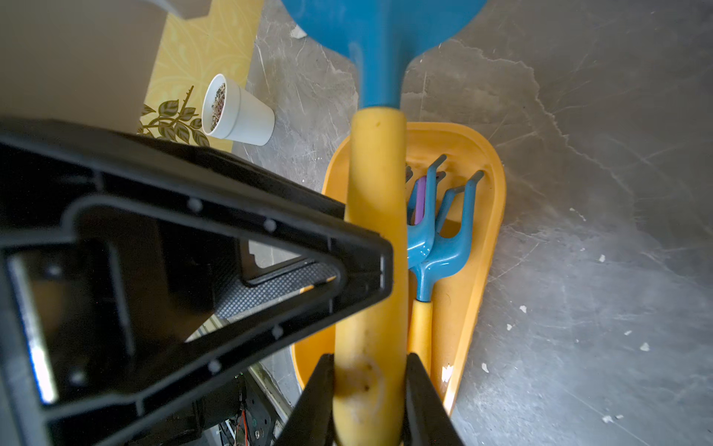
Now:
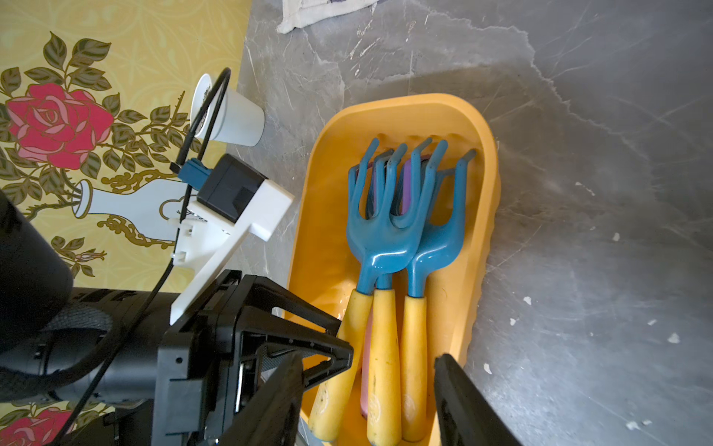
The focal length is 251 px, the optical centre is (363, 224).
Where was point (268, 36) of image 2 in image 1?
[280, 38]
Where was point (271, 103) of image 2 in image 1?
[282, 105]
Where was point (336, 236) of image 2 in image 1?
hidden
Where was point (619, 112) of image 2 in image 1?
[610, 150]
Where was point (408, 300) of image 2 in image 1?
[416, 303]
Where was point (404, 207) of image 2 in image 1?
[417, 218]
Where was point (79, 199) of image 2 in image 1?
hidden
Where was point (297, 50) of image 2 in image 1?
[311, 56]
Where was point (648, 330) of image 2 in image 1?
[625, 339]
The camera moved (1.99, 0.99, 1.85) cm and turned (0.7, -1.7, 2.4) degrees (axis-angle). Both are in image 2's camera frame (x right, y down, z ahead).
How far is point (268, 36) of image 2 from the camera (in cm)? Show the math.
Match in image 1: (280, 38)
Lens distortion: small, but non-square pixels can throw off triangulation
Depth ≈ 45.8 cm
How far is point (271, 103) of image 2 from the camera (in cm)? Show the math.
Match in image 1: (282, 105)
Lens distortion: small, but non-square pixels can throw off triangulation
Depth ≈ 43.0 cm
